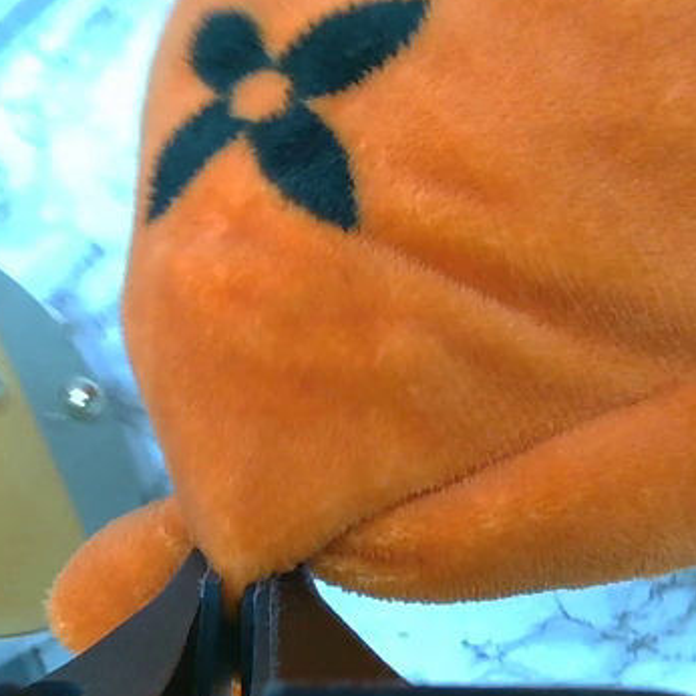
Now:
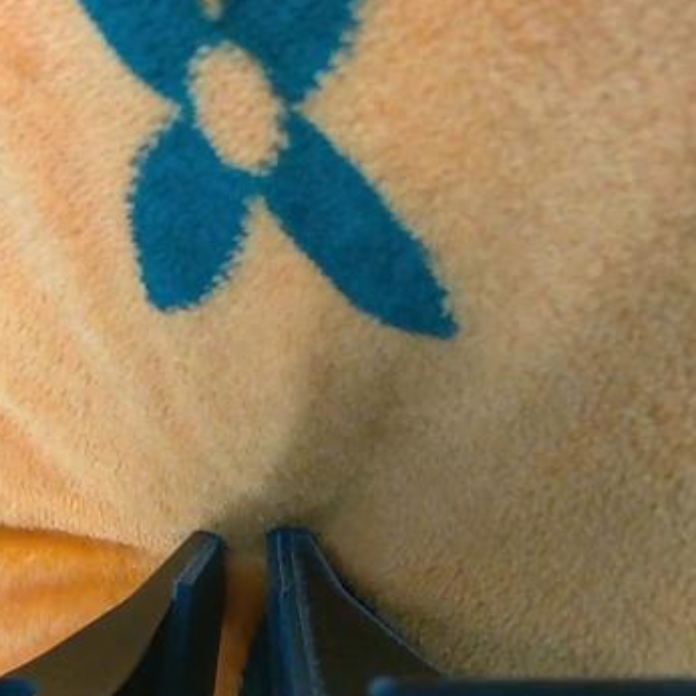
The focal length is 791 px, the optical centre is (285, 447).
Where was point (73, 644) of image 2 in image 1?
on the gripper
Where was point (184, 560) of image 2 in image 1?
on the gripper
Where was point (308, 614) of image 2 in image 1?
on the gripper
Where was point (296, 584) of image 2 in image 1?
on the gripper
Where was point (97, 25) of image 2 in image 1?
out of view
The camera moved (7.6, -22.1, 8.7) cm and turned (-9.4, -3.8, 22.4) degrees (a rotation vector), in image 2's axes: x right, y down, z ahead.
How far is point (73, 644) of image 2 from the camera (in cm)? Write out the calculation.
In image 1: it moves with the camera, so can't triangulate
Estimated depth ~ 8.9 cm
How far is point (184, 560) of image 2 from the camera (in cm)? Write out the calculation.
In image 1: it moves with the camera, so can't triangulate
Estimated depth ~ 12.2 cm
